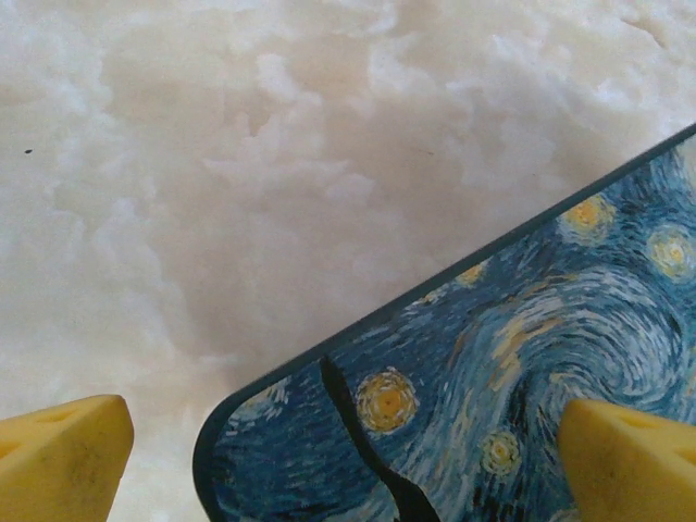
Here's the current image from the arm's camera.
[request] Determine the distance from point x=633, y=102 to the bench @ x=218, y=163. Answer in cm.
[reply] 20.8
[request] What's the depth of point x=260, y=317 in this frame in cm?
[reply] 16.3
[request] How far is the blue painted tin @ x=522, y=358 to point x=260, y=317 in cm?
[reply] 9.8
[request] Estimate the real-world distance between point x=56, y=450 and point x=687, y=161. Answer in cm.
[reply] 16.0
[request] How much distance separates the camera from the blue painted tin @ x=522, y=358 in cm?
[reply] 9.6
